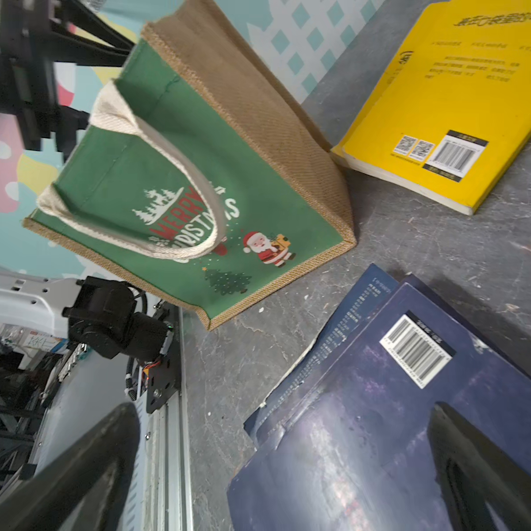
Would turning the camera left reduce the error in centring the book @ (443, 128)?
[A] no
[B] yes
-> A
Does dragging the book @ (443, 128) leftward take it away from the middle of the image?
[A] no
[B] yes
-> A
